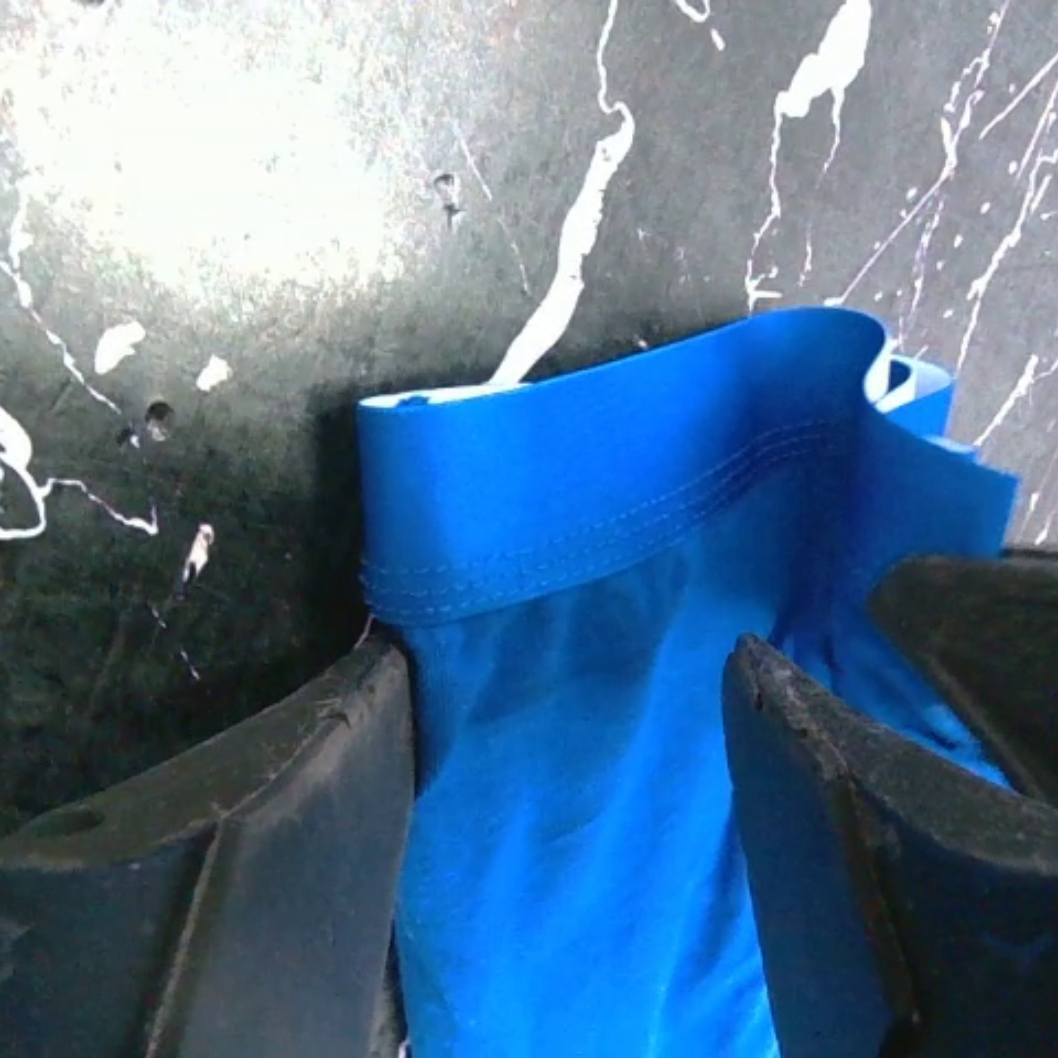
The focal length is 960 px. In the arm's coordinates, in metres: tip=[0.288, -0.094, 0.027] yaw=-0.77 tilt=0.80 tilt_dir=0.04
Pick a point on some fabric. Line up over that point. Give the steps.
Fabric: at (655, 505)
Spot straight below the gripper: (553, 642)
Offset right in the picture ≈ 0.018 m
Offset up in the picture ≈ 0.020 m
Picture right, in the arm's axes = (cos(yaw), sin(yaw)) = (cos(-0.77), sin(-0.77)) = (0.718, -0.696)
Picture up, in the arm's axes = (-sin(yaw), cos(yaw)) = (0.696, 0.718)
Move = offset right · picture right + offset up · picture up = 0.018 · (0.718, -0.696) + 0.020 · (0.696, 0.718) = (0.027, 0.002) m
New position = tip + move = (0.288, -0.094) + (0.027, 0.002) = (0.315, -0.092) m
Distance to move = √(0.027² + 0.002²) = 0.027 m
Lined up to begin with (within 0.02 m)? 0.027 ≥ 0.02, so no
